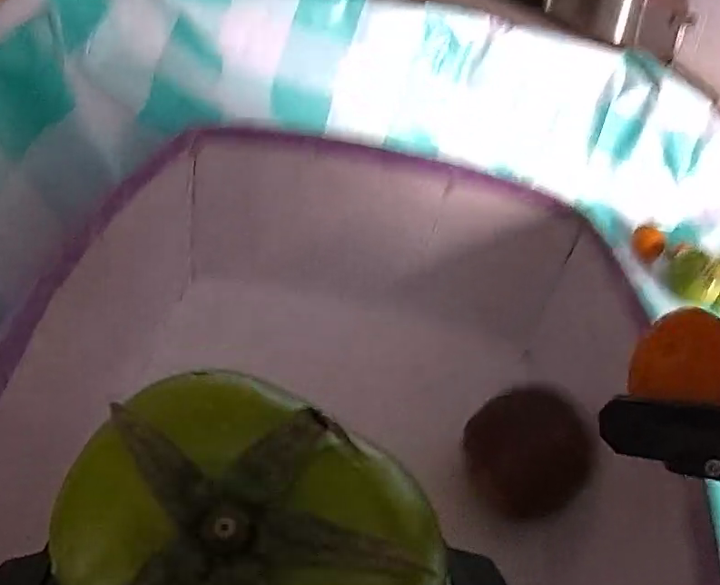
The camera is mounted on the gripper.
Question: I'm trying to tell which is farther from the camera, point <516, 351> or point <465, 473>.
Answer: point <516, 351>

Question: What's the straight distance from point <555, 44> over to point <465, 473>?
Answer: 438 mm

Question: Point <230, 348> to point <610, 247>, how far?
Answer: 233 mm

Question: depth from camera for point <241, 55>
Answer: 463 mm

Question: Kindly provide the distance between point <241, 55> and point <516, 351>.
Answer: 335 mm

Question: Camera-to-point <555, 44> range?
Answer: 513 mm

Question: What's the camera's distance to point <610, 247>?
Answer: 301 mm

